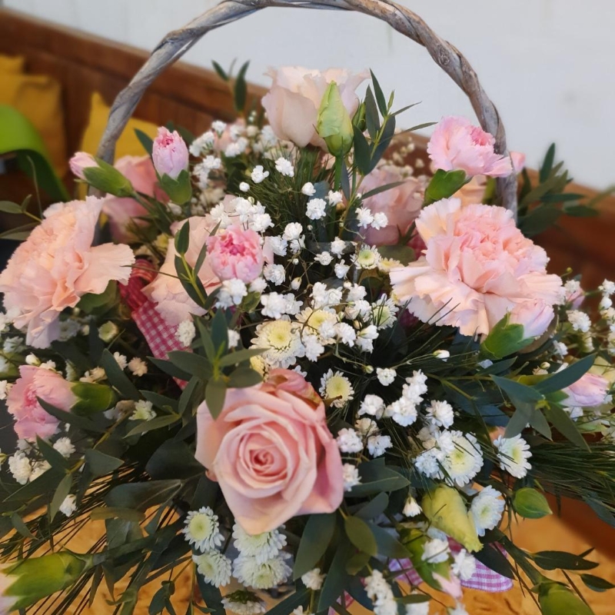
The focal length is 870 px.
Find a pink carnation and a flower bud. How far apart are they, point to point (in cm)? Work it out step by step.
Pink carnation: at (475, 270), depth: about 36.0 cm
Flower bud: at (334, 122), depth: about 38.3 cm
Difference in the image plane: about 8.8 cm
Depth difference = 38.3 - 36.0 = 2.3 cm
Distance = sqrt(difference in the image plane^2 + depth difference^2) = sqrt(8.8^2 + 2.3^2) = 9.1 cm
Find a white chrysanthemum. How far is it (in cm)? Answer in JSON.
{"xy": [261, 571], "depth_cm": 34.6}
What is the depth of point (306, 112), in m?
0.399
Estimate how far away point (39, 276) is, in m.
0.382
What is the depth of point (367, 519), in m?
0.335
